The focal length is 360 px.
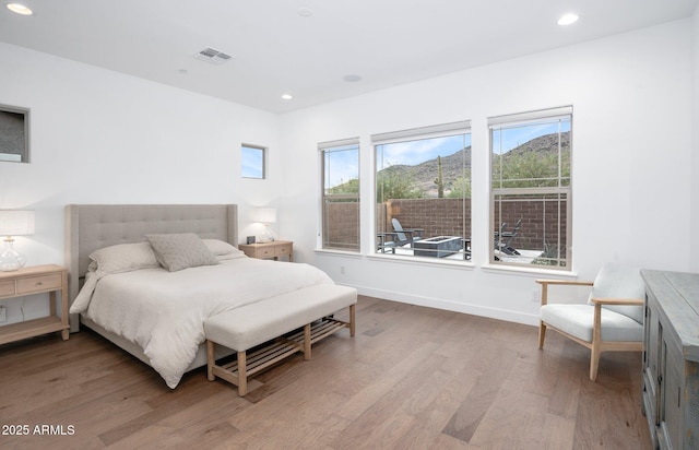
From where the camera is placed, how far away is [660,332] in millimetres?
1714

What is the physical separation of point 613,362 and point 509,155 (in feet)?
7.00

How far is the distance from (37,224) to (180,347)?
7.68ft

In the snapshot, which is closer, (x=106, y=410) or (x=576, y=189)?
(x=106, y=410)

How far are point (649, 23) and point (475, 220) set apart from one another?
223 centimetres

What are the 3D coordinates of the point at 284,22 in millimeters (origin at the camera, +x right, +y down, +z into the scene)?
(-542, -1690, 3004)

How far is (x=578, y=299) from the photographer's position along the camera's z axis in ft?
11.3

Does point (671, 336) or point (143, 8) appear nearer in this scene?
point (671, 336)

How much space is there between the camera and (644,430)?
6.48ft

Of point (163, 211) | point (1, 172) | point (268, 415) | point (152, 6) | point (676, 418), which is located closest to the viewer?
point (676, 418)

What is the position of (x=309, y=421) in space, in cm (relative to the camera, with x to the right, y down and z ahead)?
(-23, 115, 211)

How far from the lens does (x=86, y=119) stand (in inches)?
151

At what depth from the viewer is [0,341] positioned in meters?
3.01

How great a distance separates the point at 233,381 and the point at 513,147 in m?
3.48

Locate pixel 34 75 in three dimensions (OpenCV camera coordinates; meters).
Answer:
(-3.06, -1.45, 3.49)

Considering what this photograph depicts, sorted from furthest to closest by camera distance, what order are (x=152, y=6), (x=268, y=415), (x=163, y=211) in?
1. (x=163, y=211)
2. (x=152, y=6)
3. (x=268, y=415)

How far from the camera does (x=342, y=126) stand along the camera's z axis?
512cm

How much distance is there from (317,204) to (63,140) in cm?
308

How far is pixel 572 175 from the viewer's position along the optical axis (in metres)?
3.47

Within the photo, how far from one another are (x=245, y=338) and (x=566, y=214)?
3.20m

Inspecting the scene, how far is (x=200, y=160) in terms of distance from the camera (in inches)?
191

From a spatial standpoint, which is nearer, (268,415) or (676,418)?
(676,418)

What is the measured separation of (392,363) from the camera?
2.87 metres
